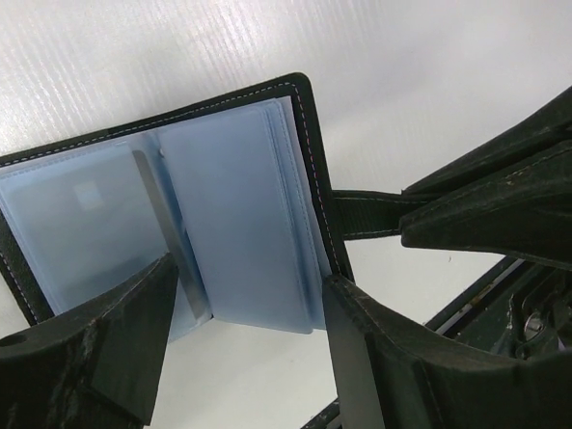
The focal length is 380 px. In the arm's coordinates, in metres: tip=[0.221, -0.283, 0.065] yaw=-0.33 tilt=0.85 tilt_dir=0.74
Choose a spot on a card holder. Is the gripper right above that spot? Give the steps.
Card holder: at (212, 182)
Spot straight below the gripper: (233, 274)
Offset right in the image ≈ -0.008 m
Offset up in the image ≈ 0.039 m
Image right, in the arm's axes = (cos(yaw), sin(yaw)) = (cos(-0.33), sin(-0.33)) = (0.946, -0.324)
Image up, in the arm's axes = (-sin(yaw), cos(yaw)) = (0.324, 0.946)
Move = offset right * image right + offset up * image up = -0.008 * (0.946, -0.324) + 0.039 * (0.324, 0.946) = (0.005, 0.039) m
Goal = tip + move = (0.221, -0.283) + (0.005, 0.039) = (0.226, -0.244) m
Distance to move = sqrt(0.005^2 + 0.039^2) = 0.039 m
Lined up (within 0.02 m)? 0.039 >= 0.02, so no
